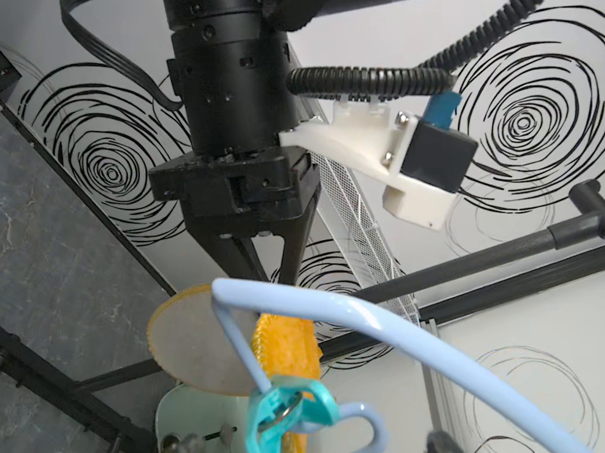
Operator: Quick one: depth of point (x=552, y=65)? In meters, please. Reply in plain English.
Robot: Point (x=552, y=65) appears at a camera distance of 0.56 m.
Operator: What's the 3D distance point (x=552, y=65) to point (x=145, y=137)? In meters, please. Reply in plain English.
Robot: Taking depth into account, point (x=552, y=65) and point (x=145, y=137) are 0.64 m apart.
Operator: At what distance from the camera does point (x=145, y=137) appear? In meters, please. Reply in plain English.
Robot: The scene depth at point (x=145, y=137) is 0.67 m.
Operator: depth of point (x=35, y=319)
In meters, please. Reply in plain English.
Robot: The distance between the lens and point (x=35, y=319) is 0.52 m.
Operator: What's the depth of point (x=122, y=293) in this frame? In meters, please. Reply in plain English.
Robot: In this image, the depth of point (x=122, y=293) is roughly 0.66 m.
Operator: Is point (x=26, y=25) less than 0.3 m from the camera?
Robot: no
